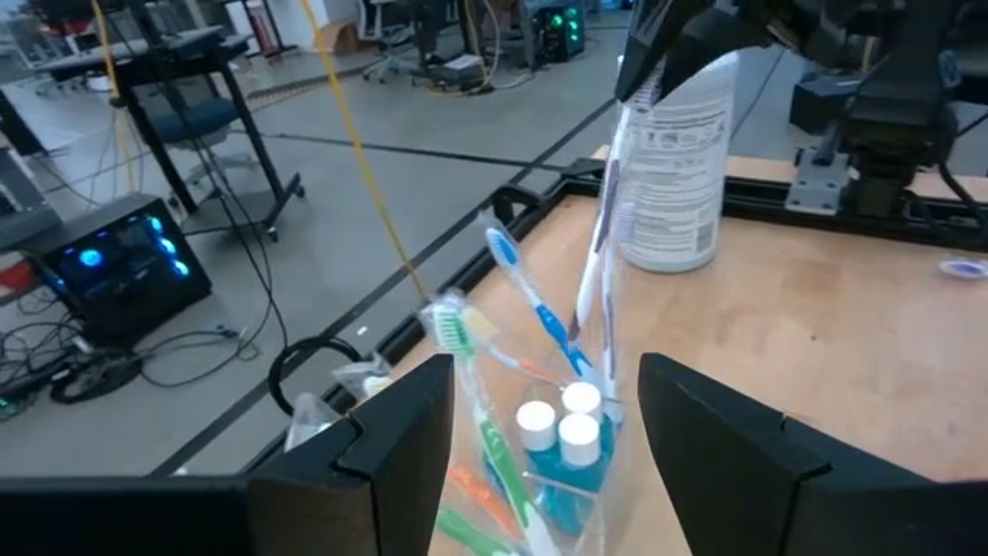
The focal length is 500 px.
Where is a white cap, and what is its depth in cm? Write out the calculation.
Location: (578, 425)
Edges: (579, 414), (579, 467)
Size in pixels = 467 - 414 = 53 px
Physical size ≈ 2.9 cm
Depth = focal length · physical size / size in pixels = 500 · 2.9 / 53 = 27.4 cm
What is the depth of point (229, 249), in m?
2.593
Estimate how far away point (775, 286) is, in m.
0.493
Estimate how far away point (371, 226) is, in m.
2.584
